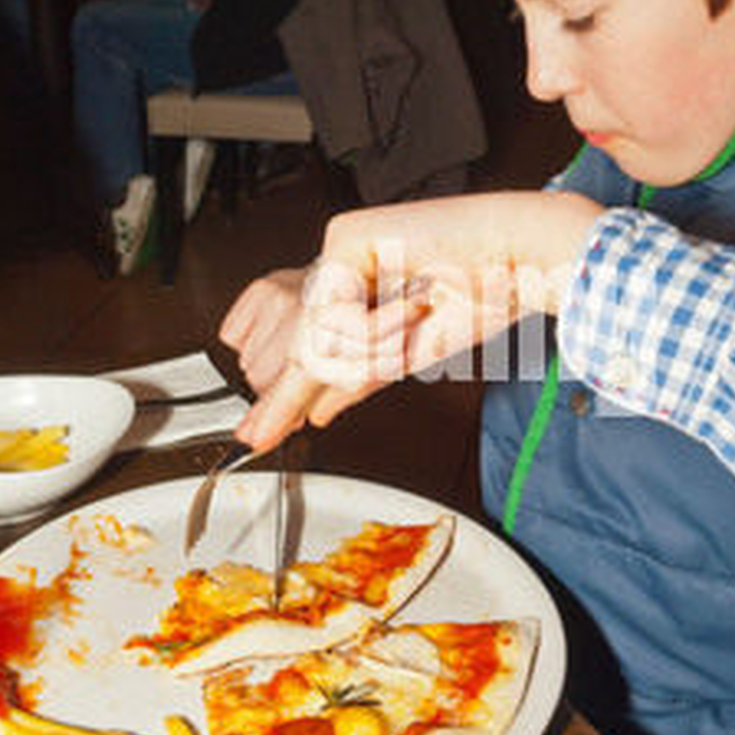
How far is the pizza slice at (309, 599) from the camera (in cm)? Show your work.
Endpoints: (127, 646), (442, 562)
True size ≈ 24.5 cm
Size in pixels = sqrt((442 - 127)^2 + (646 - 562)^2) = 326 px
Focal length ≈ 1200 px
Depth = focal length * true size / size in pixels = 1200 * 24.5 / 326 = 90.2 cm
